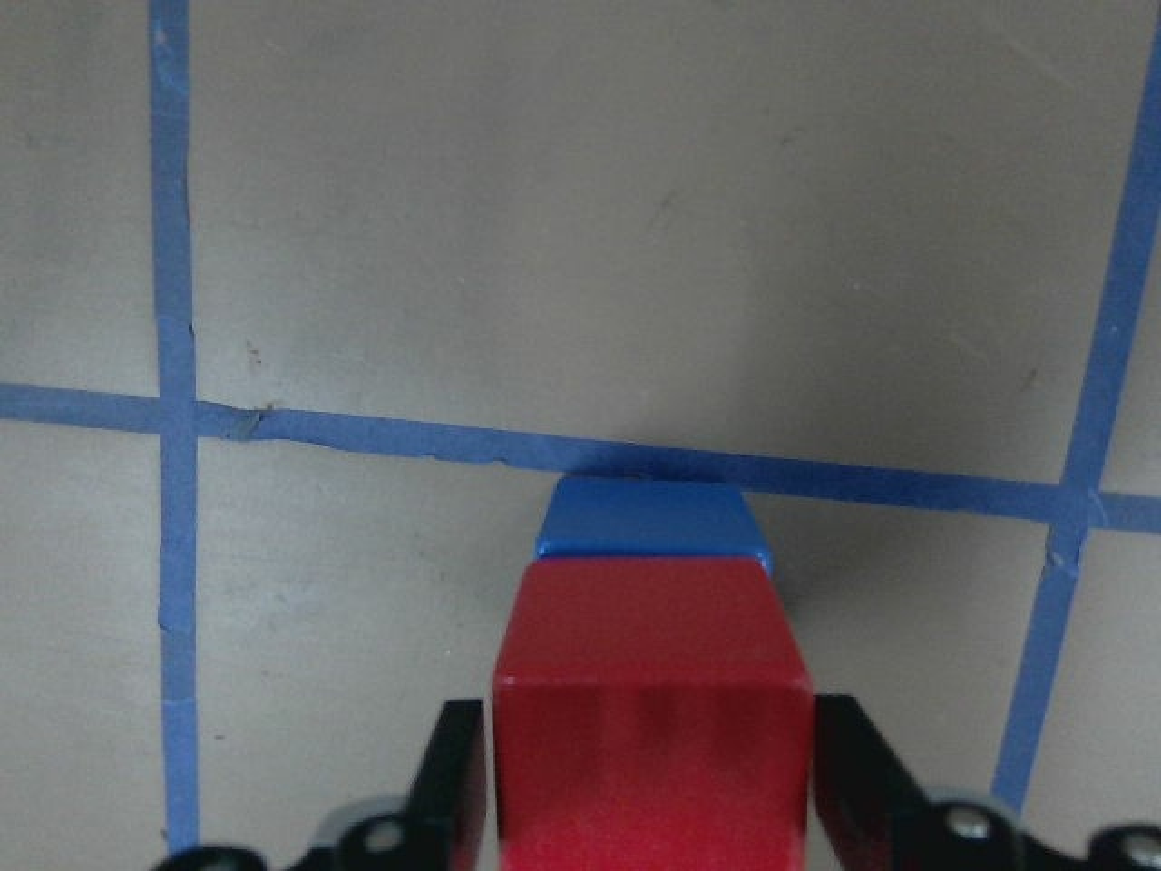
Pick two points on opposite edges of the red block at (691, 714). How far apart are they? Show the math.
Real size ≈ 5.0 cm
Edges: (494, 714), (811, 714)
Size in pixels = 811 - 494 = 317 px
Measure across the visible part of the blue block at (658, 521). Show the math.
Real size ≈ 4.8 cm
Edges: (547, 514), (757, 529)
Size in pixels = √((757 - 547)² + (529 - 514)²) = 211 px
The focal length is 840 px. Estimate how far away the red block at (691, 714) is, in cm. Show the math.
Depth = focal length × real size / size in pixels = 840 × 5.0 / 317 = 13.2 cm
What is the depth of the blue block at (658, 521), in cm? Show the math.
Depth = focal length × real size / size in pixels = 840 × 4.8 / 211 = 19.1 cm
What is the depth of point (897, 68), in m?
0.198
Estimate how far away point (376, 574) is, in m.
0.232
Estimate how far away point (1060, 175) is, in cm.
20.1
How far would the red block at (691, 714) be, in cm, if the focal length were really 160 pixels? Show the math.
Depth = focal length × real size / size in pixels = 160 × 5.0 / 317 = 2.5 cm
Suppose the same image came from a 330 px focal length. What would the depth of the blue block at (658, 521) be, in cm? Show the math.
Depth = focal length × real size / size in pixels = 330 × 4.8 / 211 = 7.5 cm
